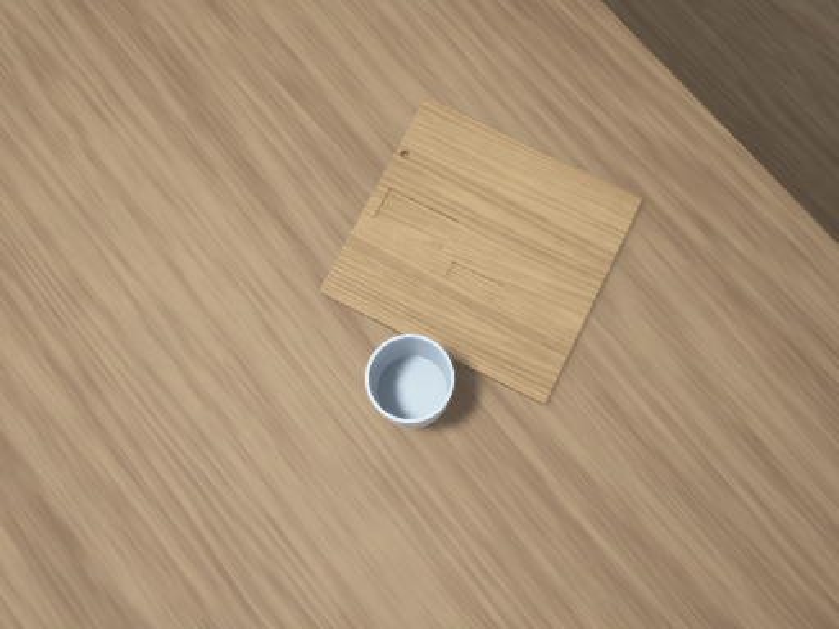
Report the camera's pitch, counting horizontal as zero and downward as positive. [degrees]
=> 78 deg
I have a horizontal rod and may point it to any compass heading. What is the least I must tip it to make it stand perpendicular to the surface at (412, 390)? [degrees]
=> 90 deg
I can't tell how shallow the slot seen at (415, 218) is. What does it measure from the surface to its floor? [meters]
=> 0.004 metres
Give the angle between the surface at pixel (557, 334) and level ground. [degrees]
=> 0 deg
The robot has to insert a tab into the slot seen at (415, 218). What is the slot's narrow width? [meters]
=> 0.028 metres
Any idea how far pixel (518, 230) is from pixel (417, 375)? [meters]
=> 0.146 metres
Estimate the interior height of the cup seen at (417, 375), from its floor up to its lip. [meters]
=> 0.076 metres
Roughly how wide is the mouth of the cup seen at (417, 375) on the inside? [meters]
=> 0.058 metres
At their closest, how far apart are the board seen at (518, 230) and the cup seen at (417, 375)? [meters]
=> 0.007 metres
